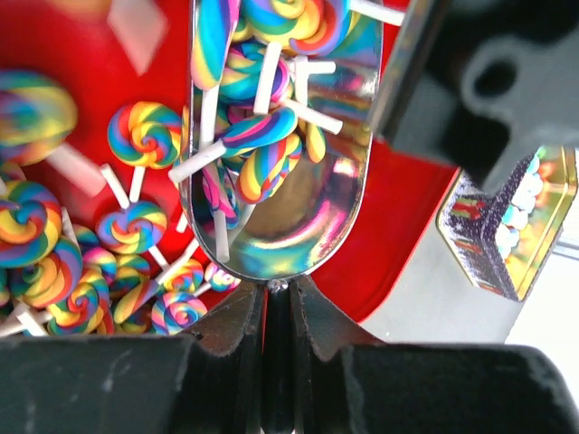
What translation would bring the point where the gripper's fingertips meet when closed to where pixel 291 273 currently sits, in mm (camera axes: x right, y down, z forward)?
(5, -1, -23)

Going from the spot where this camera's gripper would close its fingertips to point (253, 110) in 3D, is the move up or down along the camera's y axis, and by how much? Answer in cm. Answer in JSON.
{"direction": "up", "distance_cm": 5.7}

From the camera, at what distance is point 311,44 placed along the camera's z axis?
11.6cm

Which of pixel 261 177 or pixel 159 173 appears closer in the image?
pixel 261 177

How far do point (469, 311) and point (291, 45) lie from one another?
1.491 feet

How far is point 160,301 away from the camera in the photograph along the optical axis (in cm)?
18.2

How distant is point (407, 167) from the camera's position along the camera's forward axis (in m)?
0.177

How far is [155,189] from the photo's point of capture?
0.569 ft

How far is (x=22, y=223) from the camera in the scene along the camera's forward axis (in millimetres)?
120

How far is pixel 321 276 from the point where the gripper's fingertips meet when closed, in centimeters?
7.1

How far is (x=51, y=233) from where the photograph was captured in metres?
0.128

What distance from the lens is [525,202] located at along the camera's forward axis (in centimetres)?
43.7

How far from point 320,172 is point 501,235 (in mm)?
369

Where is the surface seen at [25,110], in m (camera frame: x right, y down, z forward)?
(-0.092, -0.038, 0.123)

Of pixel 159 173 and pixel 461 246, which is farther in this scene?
pixel 461 246

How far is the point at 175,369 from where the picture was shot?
0.034 metres

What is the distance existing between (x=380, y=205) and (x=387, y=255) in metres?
0.028

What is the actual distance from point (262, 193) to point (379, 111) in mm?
85

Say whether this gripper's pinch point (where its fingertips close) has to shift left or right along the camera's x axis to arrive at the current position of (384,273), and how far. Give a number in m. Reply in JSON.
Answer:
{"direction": "right", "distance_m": 0.056}

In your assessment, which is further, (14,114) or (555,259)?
(555,259)

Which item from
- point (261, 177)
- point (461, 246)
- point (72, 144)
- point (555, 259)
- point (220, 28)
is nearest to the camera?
point (220, 28)

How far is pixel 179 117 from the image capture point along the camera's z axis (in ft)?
0.539

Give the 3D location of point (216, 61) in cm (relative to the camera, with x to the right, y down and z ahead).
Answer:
(-2.1, -4.6, 10.3)

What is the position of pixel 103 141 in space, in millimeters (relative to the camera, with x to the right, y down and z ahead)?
(-81, -34, 154)

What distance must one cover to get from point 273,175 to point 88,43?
0.318 ft

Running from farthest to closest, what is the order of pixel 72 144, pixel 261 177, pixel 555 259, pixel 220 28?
pixel 555 259, pixel 72 144, pixel 261 177, pixel 220 28

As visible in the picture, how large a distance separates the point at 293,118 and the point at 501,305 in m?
0.549
